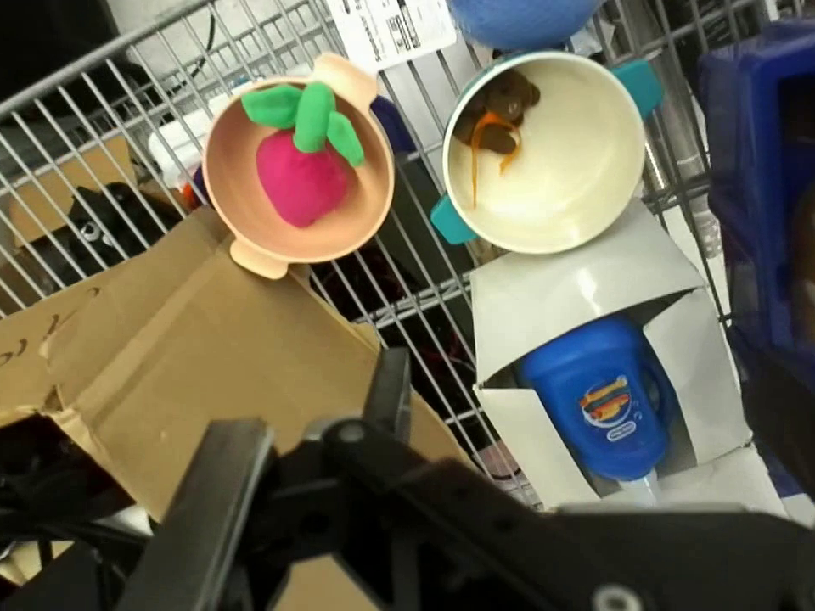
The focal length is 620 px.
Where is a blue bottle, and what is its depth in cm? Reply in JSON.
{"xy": [593, 372], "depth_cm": 35.4}
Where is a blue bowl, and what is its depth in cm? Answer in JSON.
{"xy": [507, 24], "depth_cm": 34.3}
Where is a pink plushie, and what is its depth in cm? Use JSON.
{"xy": [303, 176], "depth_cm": 38.3}
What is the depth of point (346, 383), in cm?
46.2
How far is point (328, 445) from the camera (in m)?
0.111
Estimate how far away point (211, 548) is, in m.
0.085
